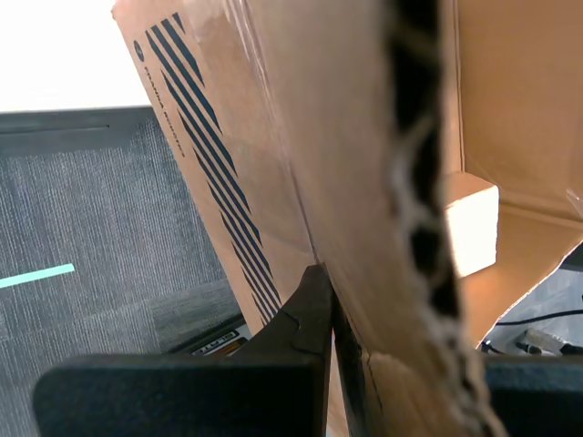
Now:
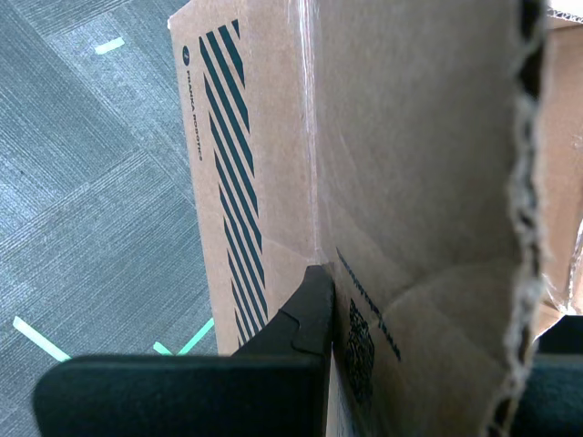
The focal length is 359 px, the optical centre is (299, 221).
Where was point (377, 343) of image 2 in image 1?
on the gripper
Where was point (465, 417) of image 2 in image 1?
on the gripper
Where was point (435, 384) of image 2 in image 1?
on the gripper
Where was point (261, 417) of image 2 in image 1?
on the gripper
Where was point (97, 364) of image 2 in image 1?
on the gripper
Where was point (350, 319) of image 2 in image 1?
on the gripper
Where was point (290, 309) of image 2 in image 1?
on the gripper
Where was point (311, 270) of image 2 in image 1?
on the gripper
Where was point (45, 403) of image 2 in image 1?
on the gripper
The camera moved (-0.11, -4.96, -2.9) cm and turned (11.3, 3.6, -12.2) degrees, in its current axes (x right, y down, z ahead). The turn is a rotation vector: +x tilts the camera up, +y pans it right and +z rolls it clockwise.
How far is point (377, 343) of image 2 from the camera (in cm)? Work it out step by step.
In image 1: it moves with the camera, so can't triangulate
Estimated depth: about 6.6 cm
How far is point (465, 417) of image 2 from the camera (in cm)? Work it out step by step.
In image 1: it moves with the camera, so can't triangulate
Estimated depth: about 3.9 cm
